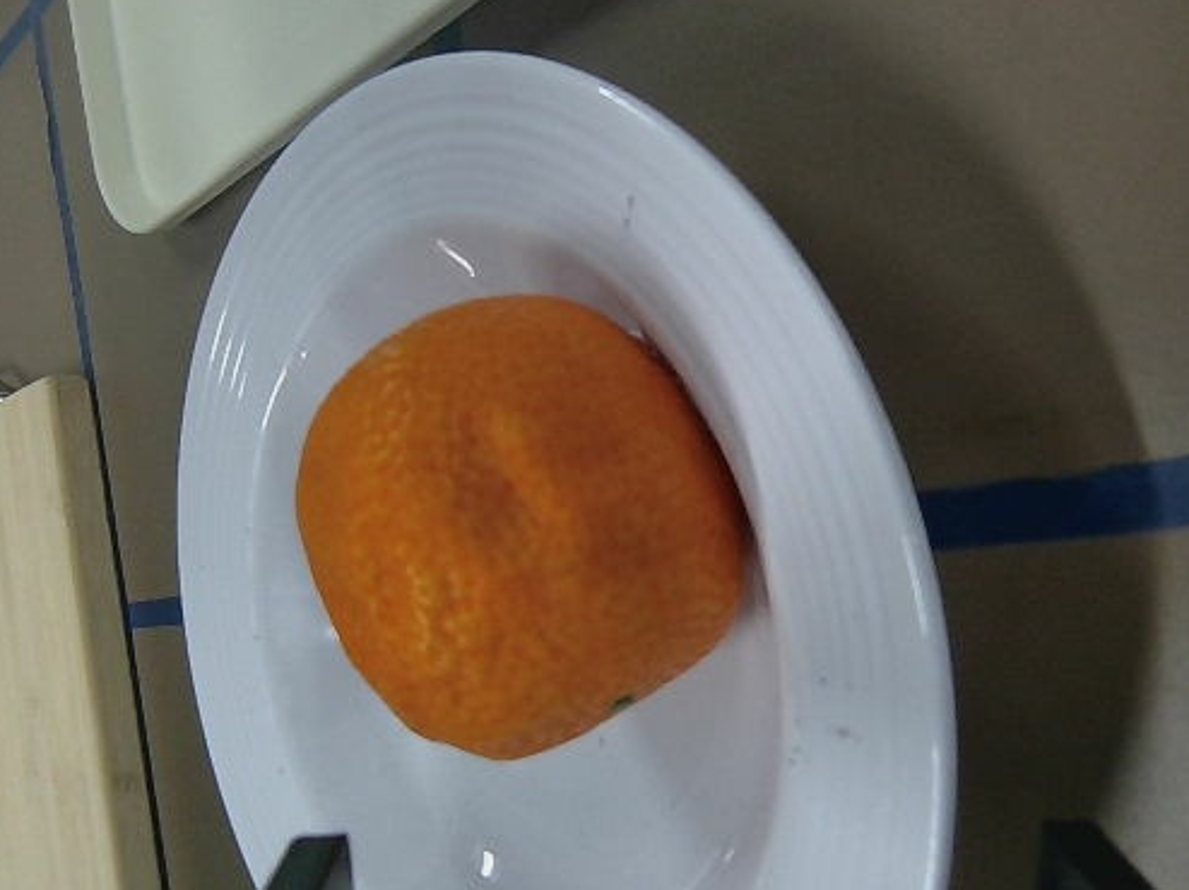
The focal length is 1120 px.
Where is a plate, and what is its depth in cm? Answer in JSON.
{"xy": [725, 857], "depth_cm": 19.8}
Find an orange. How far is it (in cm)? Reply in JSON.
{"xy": [516, 499], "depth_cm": 16.1}
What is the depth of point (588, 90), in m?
0.180
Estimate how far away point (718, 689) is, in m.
0.206
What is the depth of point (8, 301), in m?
0.481
